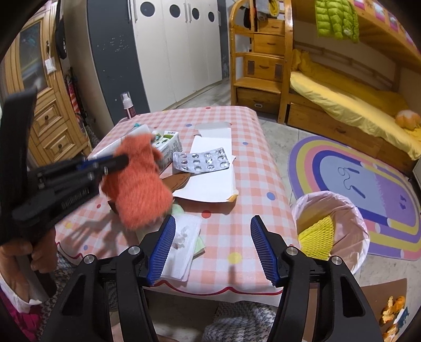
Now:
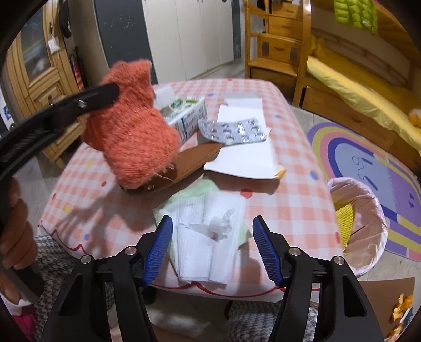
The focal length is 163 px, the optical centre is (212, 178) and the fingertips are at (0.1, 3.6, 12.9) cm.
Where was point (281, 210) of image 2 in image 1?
[234, 227]
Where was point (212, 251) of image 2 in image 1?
[173, 256]
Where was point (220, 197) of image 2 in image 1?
[182, 218]
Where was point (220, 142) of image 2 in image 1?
[189, 172]
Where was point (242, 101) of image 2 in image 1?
[213, 131]
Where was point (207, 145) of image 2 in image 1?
[178, 175]
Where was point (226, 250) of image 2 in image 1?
[184, 256]
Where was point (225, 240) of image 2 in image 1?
[182, 249]
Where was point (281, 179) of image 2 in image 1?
[237, 201]
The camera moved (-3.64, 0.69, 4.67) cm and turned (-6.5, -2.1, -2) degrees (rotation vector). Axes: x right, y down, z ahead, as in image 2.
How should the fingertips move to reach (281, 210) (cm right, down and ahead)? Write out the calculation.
In image 1: (234, 227)
Lens distortion: too large to triangulate
Estimated depth: about 15.0 cm
Right of the camera: about 6.9 cm
Down from the camera: about 3.2 cm
From the fingertips = (right, down, depth) - fingertips = (6.9, 3.2, 15.0) - (0.1, 3.6, 12.9) = (6.8, -0.4, 2.1) cm
If I closed now, would that point be between the fingertips? no
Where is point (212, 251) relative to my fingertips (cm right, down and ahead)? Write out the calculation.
In image 1: (173, 256)
Lens distortion: too large to triangulate
Estimated depth: about 11.3 cm
Right of the camera: about 0.0 cm
Down from the camera: about 5.4 cm
From the fingertips = (right, down, depth) - fingertips = (0.0, 5.4, 11.3) - (0.1, 3.6, 12.9) = (-0.1, 1.8, -1.6) cm
If I closed now, would that point be between the fingertips? maybe
